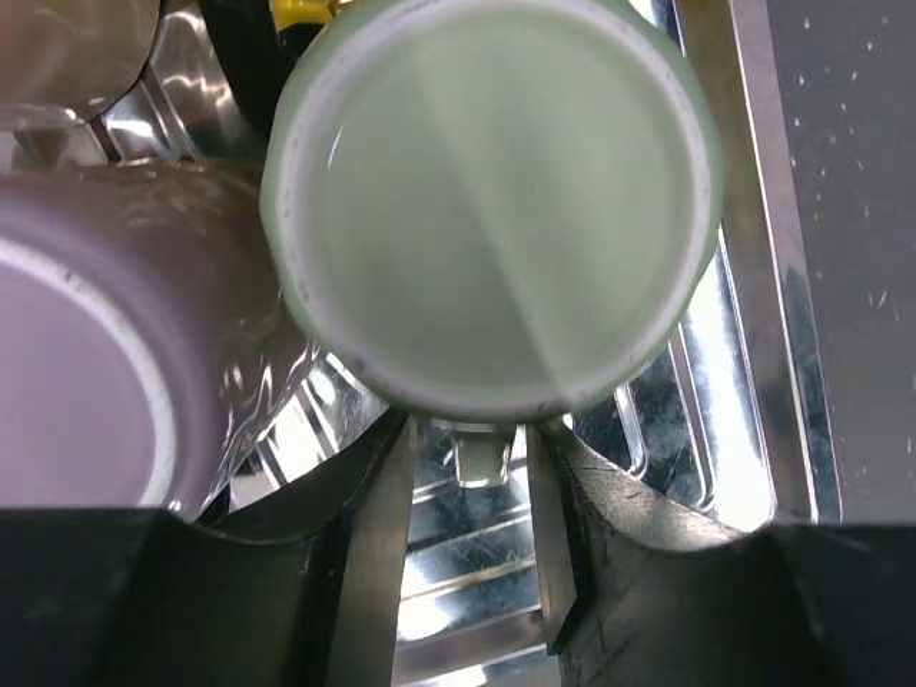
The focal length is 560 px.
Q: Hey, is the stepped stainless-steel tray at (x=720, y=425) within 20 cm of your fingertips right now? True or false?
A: true
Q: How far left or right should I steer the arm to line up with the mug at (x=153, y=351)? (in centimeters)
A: 5.7 to the left
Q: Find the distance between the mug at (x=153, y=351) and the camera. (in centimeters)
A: 9.9
